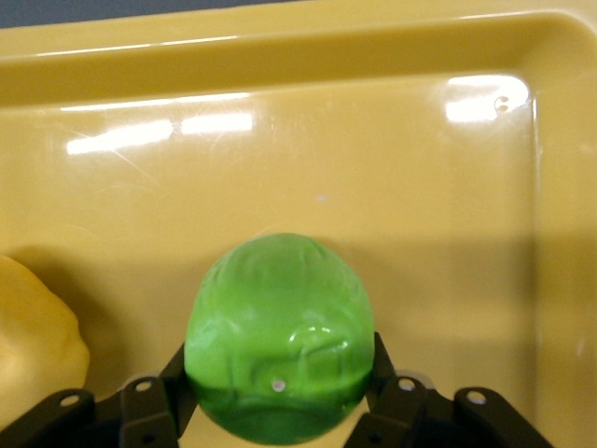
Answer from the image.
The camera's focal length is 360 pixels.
Find the tray floor and give the pixel.
(x=373, y=167)
